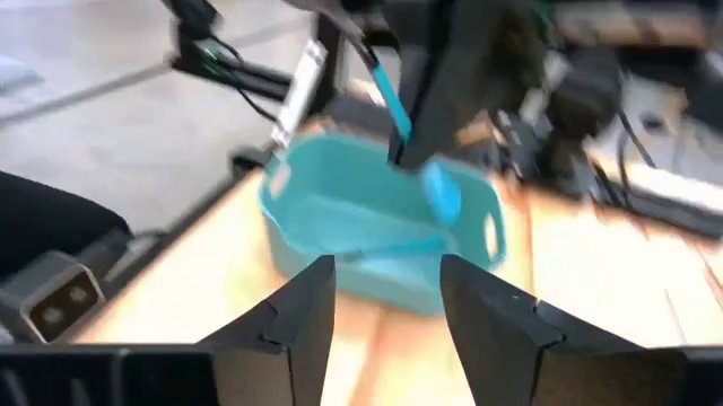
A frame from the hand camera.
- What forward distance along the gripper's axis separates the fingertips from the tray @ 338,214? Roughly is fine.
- 27 centimeters
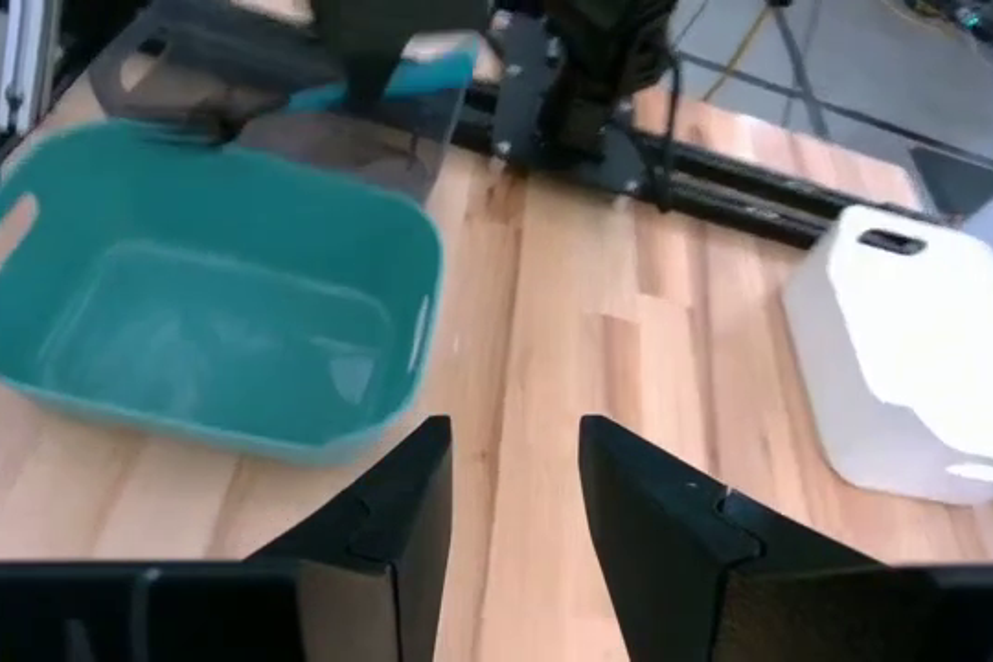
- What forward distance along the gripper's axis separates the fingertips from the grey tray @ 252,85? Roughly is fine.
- 40 centimeters
